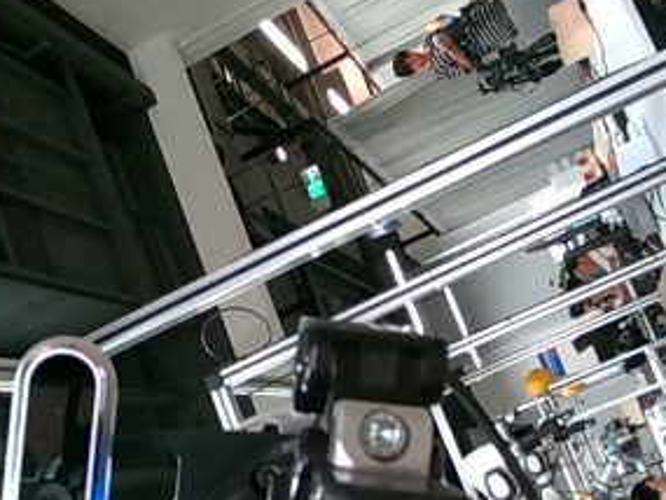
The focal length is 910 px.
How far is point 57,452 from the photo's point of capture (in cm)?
24.5

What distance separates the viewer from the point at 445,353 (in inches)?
5.77

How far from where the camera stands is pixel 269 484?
20.7 cm

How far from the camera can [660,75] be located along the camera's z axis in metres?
1.303

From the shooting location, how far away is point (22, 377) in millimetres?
255

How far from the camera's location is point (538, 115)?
1350mm

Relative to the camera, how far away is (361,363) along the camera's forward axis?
142 millimetres

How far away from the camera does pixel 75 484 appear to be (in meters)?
0.241

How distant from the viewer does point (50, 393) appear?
9.90 inches
